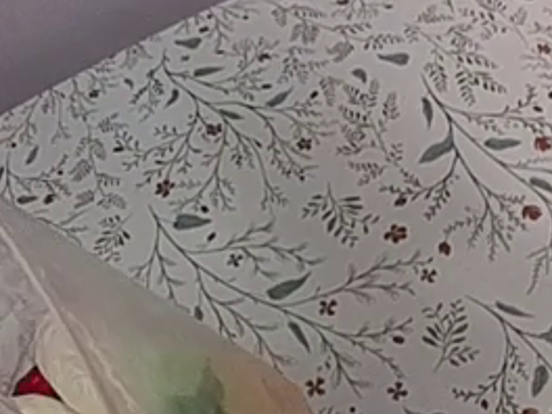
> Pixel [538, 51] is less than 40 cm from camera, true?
No.
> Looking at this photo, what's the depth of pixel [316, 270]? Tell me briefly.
52.5 cm or so.
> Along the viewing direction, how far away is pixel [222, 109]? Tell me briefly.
66.6 cm or so.
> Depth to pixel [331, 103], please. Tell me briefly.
Roughly 63.9 cm.
